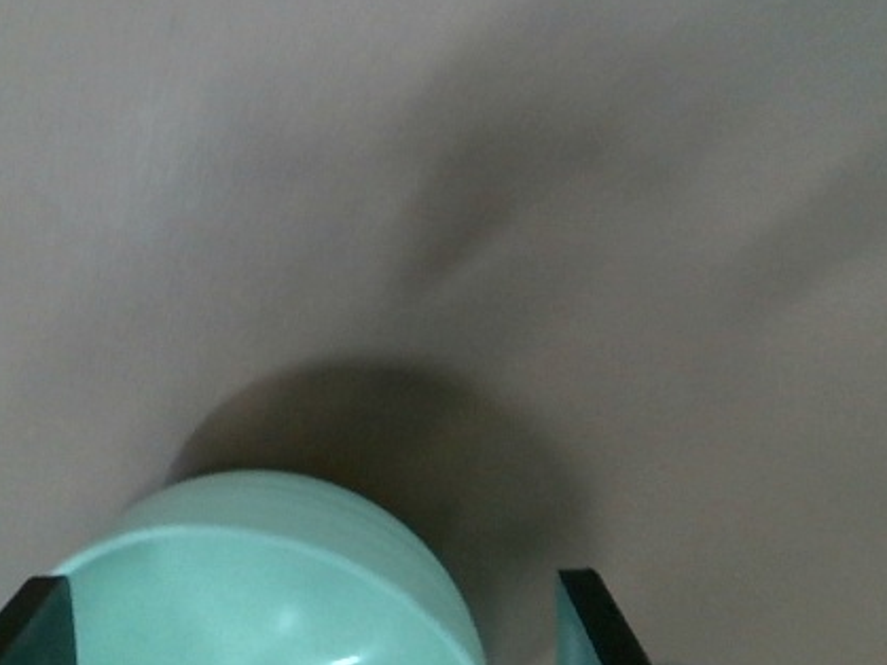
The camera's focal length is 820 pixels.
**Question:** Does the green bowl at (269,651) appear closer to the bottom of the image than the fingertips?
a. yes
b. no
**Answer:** a.

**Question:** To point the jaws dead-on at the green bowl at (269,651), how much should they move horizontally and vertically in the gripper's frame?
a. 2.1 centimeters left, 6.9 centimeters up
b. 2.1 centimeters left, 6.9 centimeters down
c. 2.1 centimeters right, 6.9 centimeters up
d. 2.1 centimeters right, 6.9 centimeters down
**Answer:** b.

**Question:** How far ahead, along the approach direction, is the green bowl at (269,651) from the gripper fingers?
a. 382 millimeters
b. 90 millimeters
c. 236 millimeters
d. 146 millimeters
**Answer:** b.

